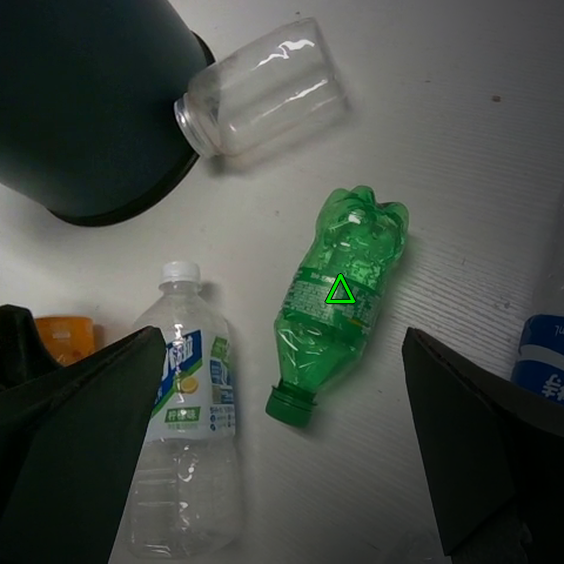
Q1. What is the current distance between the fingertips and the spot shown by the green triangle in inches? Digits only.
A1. 5.5

